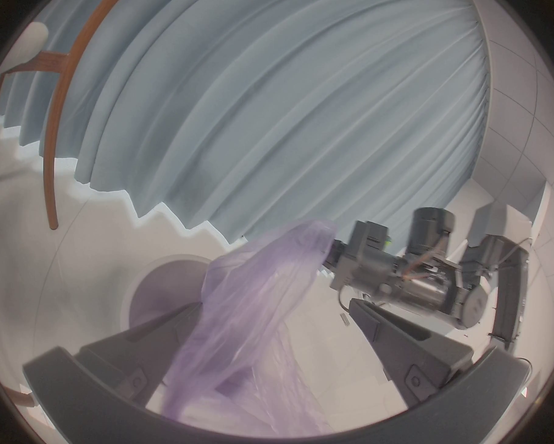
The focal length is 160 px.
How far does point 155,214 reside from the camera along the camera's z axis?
497 mm

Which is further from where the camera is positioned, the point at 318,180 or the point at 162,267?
the point at 318,180

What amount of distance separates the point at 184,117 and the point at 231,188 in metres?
0.282

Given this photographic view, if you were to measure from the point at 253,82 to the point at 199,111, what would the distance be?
170mm

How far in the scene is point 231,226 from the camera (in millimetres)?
646

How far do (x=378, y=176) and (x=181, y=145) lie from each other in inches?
33.53

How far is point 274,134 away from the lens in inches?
17.42

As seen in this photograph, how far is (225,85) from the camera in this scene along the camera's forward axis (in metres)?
0.299

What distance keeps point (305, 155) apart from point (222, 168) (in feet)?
0.935

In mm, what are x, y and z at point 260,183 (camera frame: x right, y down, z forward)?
(-61, -142, 575)

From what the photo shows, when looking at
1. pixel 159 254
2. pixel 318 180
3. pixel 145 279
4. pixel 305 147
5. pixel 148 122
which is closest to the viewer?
pixel 145 279

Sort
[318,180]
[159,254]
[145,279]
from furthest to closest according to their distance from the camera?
1. [318,180]
2. [159,254]
3. [145,279]

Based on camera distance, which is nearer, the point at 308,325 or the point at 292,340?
the point at 292,340

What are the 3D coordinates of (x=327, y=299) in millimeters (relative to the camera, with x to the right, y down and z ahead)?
(388, 585, 1096)

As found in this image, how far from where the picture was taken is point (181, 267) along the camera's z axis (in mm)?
238

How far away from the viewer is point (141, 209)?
1.317 feet

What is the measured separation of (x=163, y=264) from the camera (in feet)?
0.649

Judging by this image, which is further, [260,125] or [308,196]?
[308,196]

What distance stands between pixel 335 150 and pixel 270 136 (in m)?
0.309

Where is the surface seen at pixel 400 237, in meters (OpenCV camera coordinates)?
(1.360, 0.160, 1.470)

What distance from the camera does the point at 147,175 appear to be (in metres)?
0.376

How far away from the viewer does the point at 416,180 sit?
886 millimetres

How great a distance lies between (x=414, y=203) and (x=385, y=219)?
0.369 m
